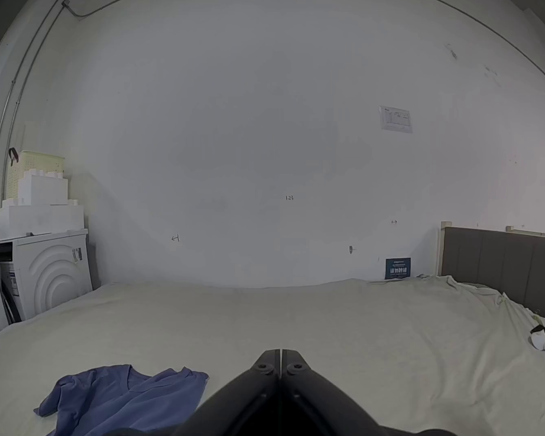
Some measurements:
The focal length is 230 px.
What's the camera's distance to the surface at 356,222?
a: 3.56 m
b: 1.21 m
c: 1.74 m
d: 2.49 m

b

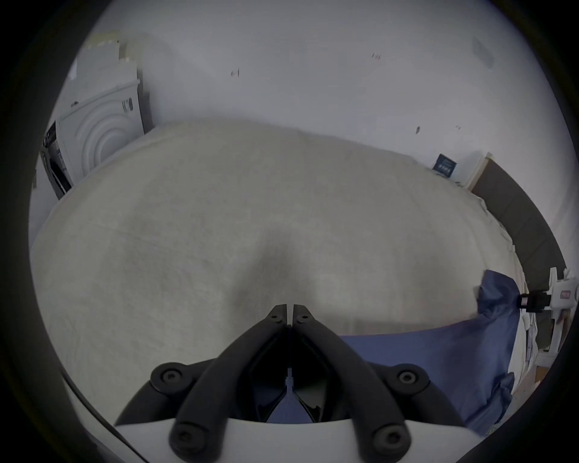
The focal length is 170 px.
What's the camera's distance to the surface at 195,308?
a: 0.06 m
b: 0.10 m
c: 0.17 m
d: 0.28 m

c

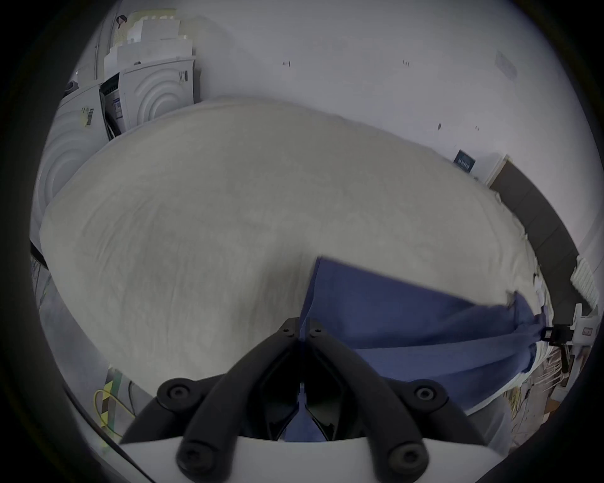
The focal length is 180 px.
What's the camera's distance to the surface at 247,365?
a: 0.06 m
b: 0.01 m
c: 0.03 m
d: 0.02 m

a

